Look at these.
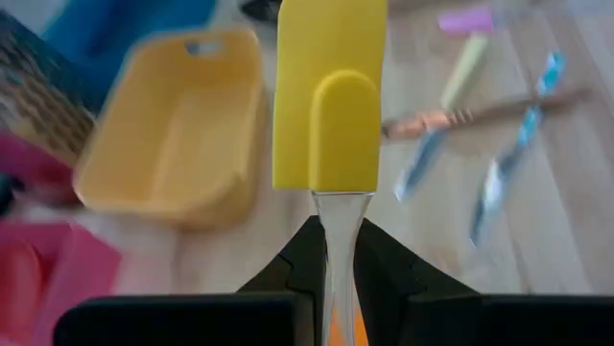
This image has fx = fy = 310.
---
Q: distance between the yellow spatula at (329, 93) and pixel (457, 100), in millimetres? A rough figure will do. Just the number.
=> 289
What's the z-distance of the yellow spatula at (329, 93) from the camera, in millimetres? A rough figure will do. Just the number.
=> 80
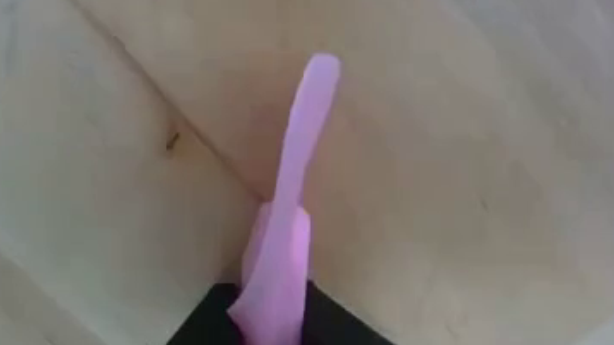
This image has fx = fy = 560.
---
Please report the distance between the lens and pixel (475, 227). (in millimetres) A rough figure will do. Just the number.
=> 79
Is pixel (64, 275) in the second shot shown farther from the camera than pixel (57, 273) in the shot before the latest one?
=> no
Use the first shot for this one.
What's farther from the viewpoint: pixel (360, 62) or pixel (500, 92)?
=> pixel (500, 92)
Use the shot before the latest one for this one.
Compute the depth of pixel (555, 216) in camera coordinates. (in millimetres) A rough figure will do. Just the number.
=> 259
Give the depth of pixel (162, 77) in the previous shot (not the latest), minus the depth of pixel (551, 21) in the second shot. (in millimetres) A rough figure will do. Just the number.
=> 286
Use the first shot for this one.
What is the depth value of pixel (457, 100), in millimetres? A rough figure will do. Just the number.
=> 322
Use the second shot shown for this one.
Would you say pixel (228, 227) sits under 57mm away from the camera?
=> no
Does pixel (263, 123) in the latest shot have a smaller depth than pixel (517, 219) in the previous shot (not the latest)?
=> yes
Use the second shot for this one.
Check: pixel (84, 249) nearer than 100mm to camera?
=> yes
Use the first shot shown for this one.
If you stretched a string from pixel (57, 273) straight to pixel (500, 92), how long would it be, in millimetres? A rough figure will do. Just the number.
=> 444
